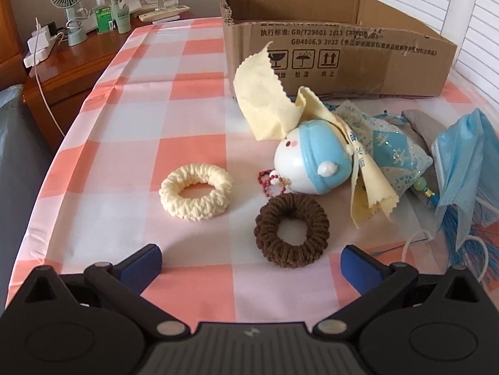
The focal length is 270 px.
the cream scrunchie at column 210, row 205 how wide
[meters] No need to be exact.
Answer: 0.05 m
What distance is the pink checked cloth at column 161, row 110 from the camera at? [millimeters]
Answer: 243 mm
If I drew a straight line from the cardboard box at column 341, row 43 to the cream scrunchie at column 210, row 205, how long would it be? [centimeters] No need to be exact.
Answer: 18 cm
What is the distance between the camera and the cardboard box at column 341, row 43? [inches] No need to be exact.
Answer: 8 in
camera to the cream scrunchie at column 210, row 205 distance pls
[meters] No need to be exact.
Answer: 0.16 m
